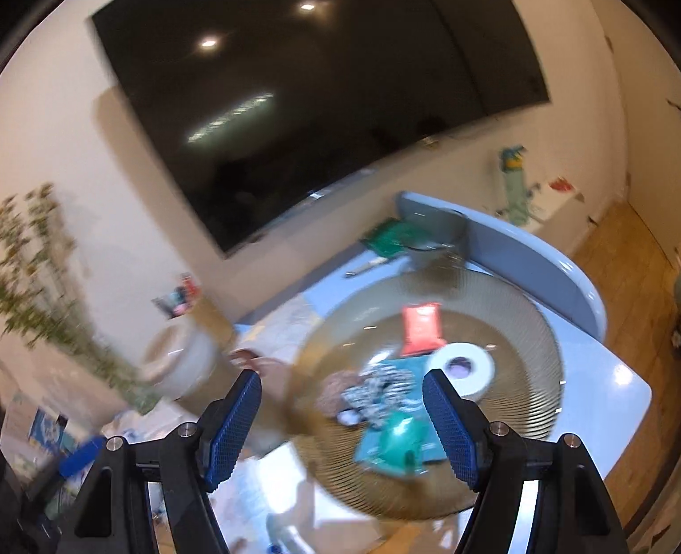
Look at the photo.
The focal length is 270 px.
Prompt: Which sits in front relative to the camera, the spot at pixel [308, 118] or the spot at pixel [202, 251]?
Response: spot at pixel [308, 118]

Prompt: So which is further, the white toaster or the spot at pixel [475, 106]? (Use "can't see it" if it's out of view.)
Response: can't see it

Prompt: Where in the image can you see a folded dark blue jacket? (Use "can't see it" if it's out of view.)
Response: can't see it

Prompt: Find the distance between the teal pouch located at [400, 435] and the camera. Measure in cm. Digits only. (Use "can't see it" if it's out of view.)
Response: 20.5

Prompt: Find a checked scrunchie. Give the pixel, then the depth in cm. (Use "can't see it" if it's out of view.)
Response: [376, 391], 25.8 cm

